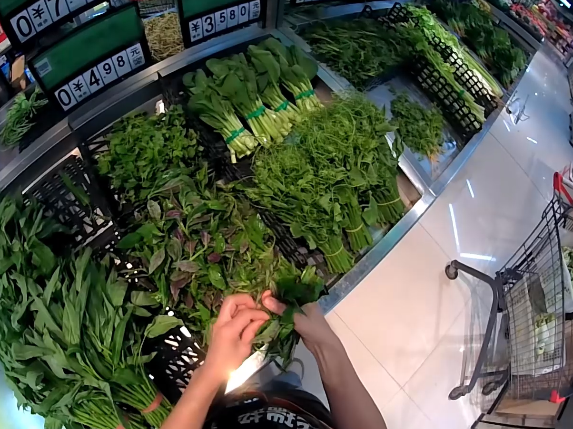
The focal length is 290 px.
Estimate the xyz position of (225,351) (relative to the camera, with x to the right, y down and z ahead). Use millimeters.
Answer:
(-83, 189, 366)

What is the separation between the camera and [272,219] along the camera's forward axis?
613mm

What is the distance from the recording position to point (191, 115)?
0.64 meters

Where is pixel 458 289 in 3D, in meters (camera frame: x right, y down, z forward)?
(1.074, 0.439, 1.537)

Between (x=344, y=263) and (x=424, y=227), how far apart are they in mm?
1121

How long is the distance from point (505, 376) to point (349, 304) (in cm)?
122.5

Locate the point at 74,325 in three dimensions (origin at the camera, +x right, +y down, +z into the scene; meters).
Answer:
(-0.347, 0.179, 0.362)

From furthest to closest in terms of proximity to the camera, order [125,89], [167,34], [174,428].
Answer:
1. [167,34]
2. [125,89]
3. [174,428]

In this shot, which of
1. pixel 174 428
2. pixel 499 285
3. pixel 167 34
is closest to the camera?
pixel 174 428

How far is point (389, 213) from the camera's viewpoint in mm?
773

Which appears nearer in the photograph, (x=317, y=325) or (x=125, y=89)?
(x=317, y=325)

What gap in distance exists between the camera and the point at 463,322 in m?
1.46

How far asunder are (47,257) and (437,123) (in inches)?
47.80

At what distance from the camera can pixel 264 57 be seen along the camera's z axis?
67.7 centimetres

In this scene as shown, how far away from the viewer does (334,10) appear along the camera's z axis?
39.34 inches

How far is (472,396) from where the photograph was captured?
1.26m

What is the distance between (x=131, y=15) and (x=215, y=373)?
0.76 meters

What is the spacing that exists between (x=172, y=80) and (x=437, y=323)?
1693mm

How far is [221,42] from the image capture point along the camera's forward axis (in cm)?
80.1

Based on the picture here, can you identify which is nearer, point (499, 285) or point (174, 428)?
point (174, 428)

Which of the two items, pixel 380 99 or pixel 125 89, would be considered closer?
pixel 125 89

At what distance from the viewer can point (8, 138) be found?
63.4 cm

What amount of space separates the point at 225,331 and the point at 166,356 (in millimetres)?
297
